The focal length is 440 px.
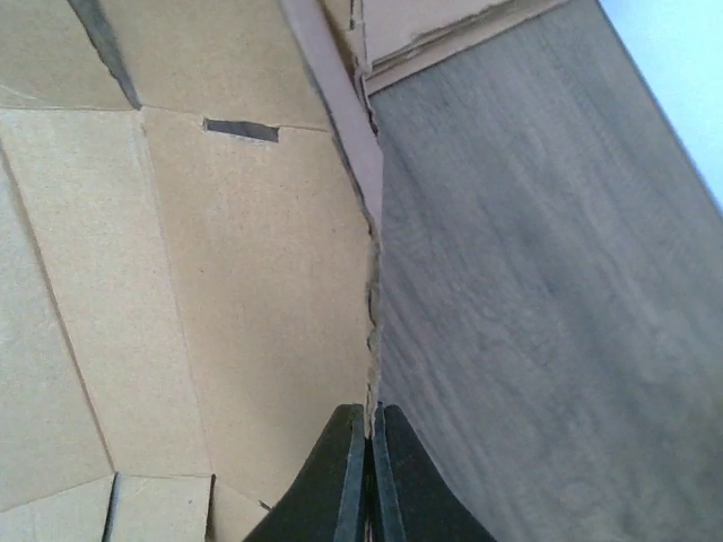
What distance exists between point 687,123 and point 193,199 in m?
0.53

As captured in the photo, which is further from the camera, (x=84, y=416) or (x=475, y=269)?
(x=475, y=269)

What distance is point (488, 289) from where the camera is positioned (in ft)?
1.07

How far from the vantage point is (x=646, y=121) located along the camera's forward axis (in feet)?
1.42

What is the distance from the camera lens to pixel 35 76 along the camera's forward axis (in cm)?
12.9

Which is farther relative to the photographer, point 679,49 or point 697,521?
point 679,49

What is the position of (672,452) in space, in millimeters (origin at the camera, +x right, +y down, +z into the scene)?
(264, 153, 368)

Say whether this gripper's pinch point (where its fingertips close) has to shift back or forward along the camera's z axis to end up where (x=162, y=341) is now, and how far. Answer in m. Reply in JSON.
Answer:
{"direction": "forward", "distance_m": 0.087}

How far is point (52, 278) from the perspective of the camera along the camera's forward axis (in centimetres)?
16.5

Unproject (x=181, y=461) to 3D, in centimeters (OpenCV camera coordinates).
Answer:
(-8.7, 9.3, 21.3)

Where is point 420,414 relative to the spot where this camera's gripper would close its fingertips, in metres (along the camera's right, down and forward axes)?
(0.039, 0.061, 0.195)

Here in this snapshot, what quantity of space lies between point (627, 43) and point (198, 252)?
51.5cm

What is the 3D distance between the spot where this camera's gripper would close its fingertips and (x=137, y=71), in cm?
11.7

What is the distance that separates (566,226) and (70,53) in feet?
1.16

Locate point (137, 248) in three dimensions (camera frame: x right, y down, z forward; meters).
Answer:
(-0.083, -0.008, 0.163)

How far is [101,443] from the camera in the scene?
0.20 metres

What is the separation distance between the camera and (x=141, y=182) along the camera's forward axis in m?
0.15

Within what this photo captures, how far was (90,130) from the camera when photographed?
14.3cm

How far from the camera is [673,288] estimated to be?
404mm

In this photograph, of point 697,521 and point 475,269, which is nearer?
point 475,269

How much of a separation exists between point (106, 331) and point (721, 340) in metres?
0.51

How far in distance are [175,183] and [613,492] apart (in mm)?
380

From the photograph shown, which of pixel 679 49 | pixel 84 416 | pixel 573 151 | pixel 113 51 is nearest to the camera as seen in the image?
pixel 113 51

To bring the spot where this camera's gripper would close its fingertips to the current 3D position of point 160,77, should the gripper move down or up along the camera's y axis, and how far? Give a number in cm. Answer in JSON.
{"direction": "up", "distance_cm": 8.9}

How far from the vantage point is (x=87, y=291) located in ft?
0.56

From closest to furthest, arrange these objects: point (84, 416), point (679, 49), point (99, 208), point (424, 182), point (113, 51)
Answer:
point (113, 51) → point (99, 208) → point (84, 416) → point (424, 182) → point (679, 49)

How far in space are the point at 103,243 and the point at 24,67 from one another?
6.0 cm
